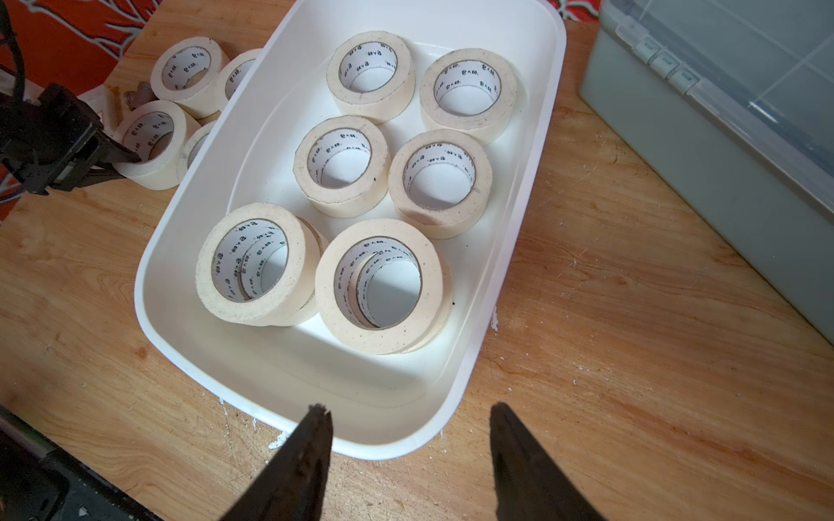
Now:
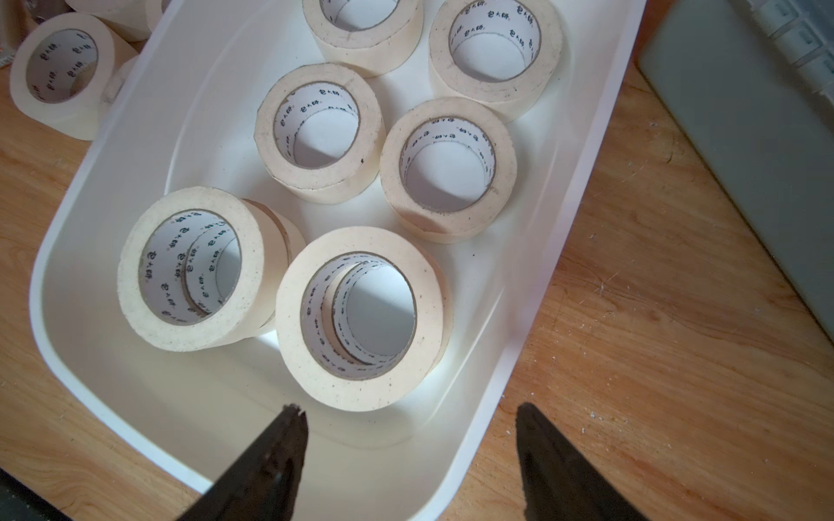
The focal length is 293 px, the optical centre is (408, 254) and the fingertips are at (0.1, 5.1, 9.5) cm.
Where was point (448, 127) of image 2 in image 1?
[438, 151]
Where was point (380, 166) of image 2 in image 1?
[388, 183]
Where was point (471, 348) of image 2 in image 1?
[468, 313]
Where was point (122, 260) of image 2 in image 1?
[199, 260]
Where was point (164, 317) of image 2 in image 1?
[230, 298]
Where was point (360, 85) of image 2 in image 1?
[370, 128]
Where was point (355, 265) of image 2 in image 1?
[372, 256]
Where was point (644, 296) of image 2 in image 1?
[611, 265]
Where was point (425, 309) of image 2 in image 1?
[428, 272]
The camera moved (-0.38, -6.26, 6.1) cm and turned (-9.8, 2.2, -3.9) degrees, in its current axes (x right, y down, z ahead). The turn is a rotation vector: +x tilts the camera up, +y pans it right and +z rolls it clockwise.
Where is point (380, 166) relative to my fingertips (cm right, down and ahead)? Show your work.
Match in image 1: (388, 183)
Lens distortion: small
Corrected for the turn = (388, 183) rotated by (9.8, -2.2, 3.9) degrees = (382, 125)
Parallax in y = 125 - 166 = -41 px
Pixels from centre = 125 - 254 = -129 px
Depth = (focal length * move down - pixels from centre * move ahead) / parallax = (293 * (-6.26) - (-129) * 6.1) / (-41) = (-1834.18 - (-786.9)) / (-41) = -1047.28 / (-41) = 25.5 cm
Right of the camera ≈ -2.4 cm
Down from the camera ≈ -7.1 cm
Offset = (right, down, depth) - fingertips = (-2.4, -7.1, 25.5) - (0.1, 5.1, 9.5) = (-2.5, -12.2, 16.0) cm
Would closing now pinch that exact spot? no
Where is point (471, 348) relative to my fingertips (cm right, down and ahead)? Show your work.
Match in image 1: (468, 313)
Lens distortion: small
Corrected for the turn = (468, 313) rotated by (9.8, -2.2, 3.9) degrees = (453, 265)
Parallax in y = 265 - 348 = -83 px
Pixels from centre = 265 - 254 = 11 px
Depth = (focal length * move down - pixels from centre * move ahead) / parallax = (293 * (-6.26) - 11 * 6.1) / (-83) = (-1834.18 - 67.1) / (-83) = -1901.28 / (-83) = 22.9 cm
Right of the camera ≈ 4.9 cm
Down from the camera ≈ 6.9 cm
Offset = (right, down, depth) - fingertips = (4.9, 6.9, 22.9) - (0.1, 5.1, 9.5) = (4.8, 1.8, 13.4) cm
Would closing now pinch that exact spot? no
